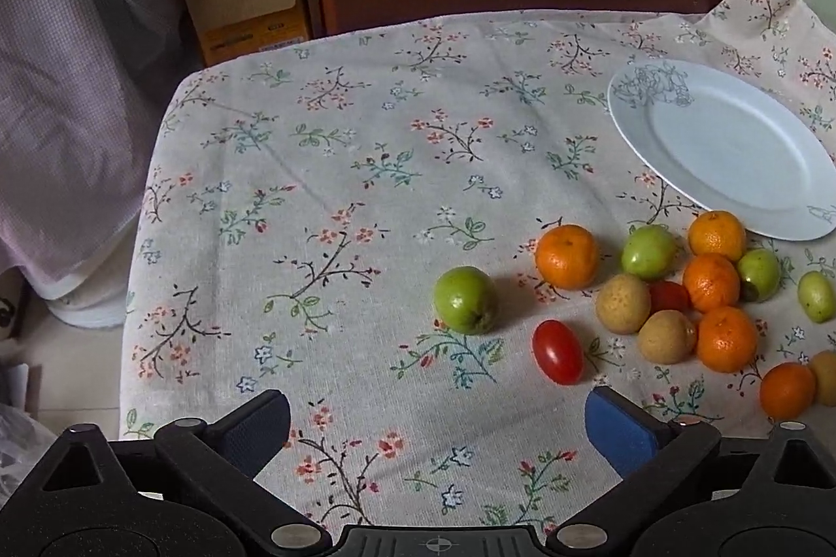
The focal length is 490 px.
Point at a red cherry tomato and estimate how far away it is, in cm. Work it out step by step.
Location: (557, 348)
Endpoints: (542, 322), (573, 384)
Apparent size = sqrt((573 - 542)^2 + (384 - 322)^2) = 69 px
Actual size: about 3.1 cm
Distance = focal length * actual size / apparent size = 490 * 3.1 / 69 = 22.0 cm
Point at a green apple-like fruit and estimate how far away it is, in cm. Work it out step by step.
Location: (463, 295)
Endpoints: (466, 266), (466, 334)
Apparent size = 334 - 266 = 68 px
Actual size: about 3.0 cm
Distance = focal length * actual size / apparent size = 490 * 3.0 / 68 = 21.6 cm
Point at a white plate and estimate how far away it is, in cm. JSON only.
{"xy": [709, 133], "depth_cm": 31.9}
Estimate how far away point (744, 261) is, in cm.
23.0
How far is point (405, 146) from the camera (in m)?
0.303
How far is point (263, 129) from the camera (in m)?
0.314
